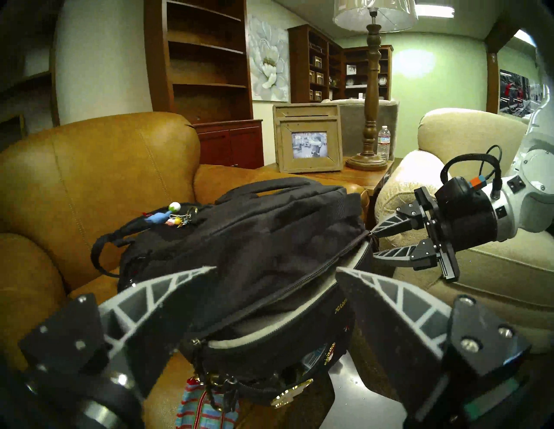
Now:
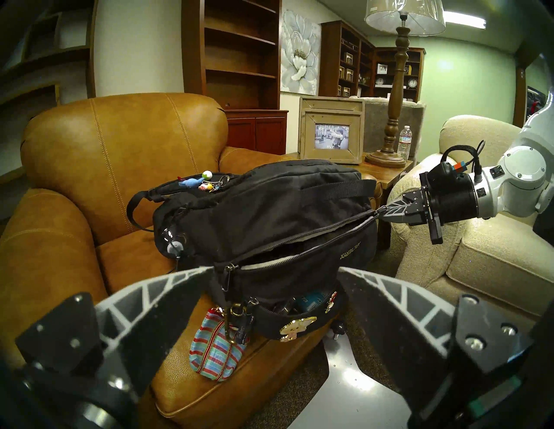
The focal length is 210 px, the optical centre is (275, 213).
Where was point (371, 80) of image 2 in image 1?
[342, 81]
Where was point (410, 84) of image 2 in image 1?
[380, 82]
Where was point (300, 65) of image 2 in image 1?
[270, 73]
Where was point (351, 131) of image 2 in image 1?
[329, 137]
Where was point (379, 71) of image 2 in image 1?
[349, 72]
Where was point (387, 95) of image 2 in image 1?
[358, 95]
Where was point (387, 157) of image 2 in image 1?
[368, 160]
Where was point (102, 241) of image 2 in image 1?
[73, 287]
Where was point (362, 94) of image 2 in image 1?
[334, 97]
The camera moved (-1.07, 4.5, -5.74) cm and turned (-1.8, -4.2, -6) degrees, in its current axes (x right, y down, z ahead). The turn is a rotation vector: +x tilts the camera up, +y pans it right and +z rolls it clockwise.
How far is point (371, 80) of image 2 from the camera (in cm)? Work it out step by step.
Same point in image 1: (342, 81)
Lens distortion: too large to triangulate
Depth ≈ 368.7 cm
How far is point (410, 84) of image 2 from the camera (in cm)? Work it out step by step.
Same point in image 1: (380, 82)
Lens distortion: too large to triangulate
Depth ≈ 339.3 cm
